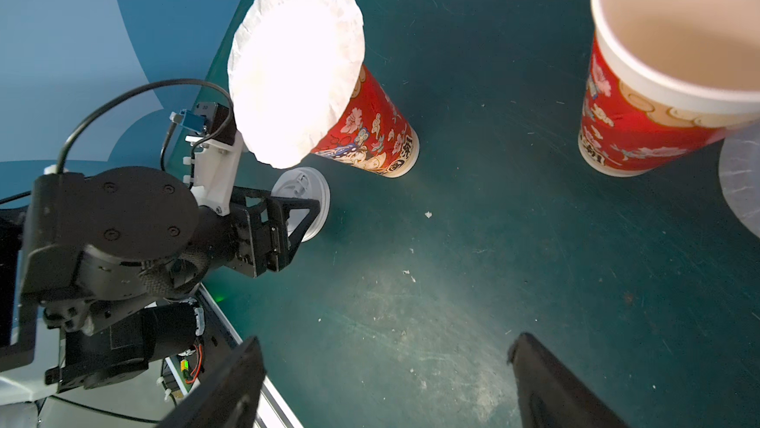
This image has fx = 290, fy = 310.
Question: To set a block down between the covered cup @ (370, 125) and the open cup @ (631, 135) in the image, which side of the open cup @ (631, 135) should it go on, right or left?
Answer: left

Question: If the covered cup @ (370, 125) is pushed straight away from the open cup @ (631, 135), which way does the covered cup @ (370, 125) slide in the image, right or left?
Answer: left

